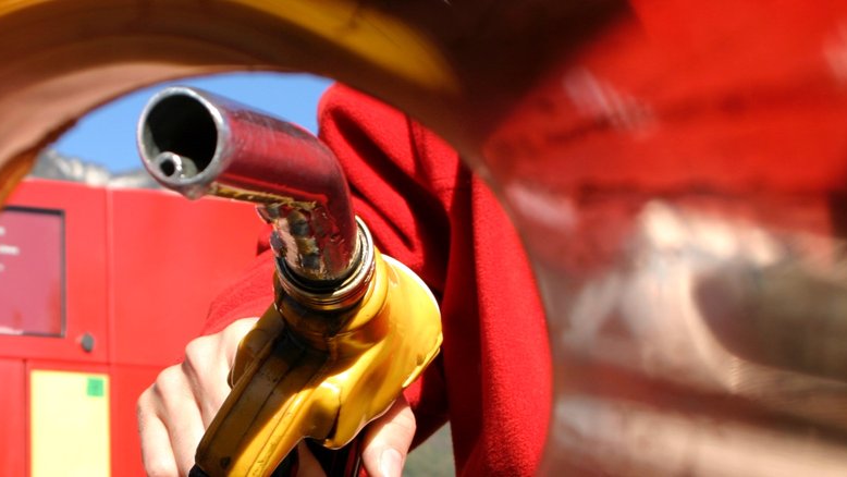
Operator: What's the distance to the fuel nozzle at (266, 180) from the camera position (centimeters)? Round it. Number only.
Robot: 80
